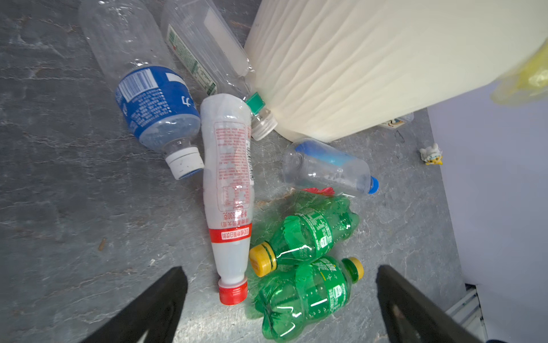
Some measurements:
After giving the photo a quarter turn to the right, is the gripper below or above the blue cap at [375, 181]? above
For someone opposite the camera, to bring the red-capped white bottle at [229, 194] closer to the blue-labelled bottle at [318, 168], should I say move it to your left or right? left
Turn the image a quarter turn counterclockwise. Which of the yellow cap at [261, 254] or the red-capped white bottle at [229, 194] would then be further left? the red-capped white bottle
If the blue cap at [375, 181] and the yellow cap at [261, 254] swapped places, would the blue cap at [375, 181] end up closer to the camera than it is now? yes
